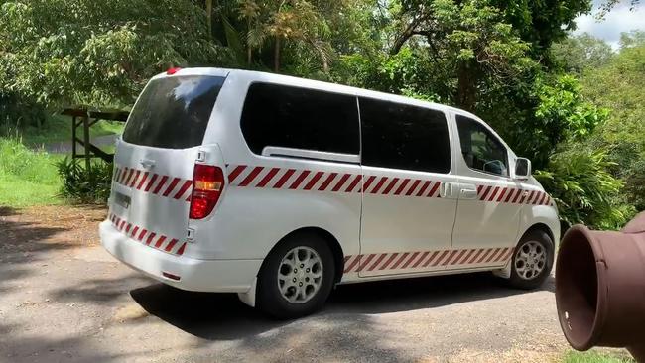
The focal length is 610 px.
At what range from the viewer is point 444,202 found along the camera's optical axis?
576 cm

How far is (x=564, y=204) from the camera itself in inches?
416

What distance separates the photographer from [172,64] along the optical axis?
8.26 m

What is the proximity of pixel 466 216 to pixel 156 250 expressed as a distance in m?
2.97

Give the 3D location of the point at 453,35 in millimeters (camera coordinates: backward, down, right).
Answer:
(-9445, -2251, 2022)

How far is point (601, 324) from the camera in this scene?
1.98 m

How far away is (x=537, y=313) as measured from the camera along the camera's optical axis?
5.60 m

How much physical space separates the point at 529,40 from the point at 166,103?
7539mm

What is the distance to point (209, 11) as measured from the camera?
9.52 m

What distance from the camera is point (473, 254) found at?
609cm

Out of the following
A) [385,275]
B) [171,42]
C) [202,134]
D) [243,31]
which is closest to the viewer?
[202,134]

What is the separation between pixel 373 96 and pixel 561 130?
18.5ft

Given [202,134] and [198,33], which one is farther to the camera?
[198,33]

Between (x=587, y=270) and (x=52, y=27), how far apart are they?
8340mm

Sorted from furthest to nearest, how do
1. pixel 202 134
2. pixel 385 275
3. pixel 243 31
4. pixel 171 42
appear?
pixel 243 31 > pixel 171 42 > pixel 385 275 > pixel 202 134

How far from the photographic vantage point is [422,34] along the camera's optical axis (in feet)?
35.3

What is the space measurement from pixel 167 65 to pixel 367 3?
3.89 metres

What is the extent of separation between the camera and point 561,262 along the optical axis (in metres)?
2.43

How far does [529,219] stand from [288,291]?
9.69ft

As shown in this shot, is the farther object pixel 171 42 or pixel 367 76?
pixel 367 76

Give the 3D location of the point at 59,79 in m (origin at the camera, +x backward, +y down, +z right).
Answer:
(-8.47, -1.40, -3.63)

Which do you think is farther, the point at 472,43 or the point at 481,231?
the point at 472,43

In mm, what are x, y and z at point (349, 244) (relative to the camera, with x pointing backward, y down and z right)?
(-5141, 527, 228)
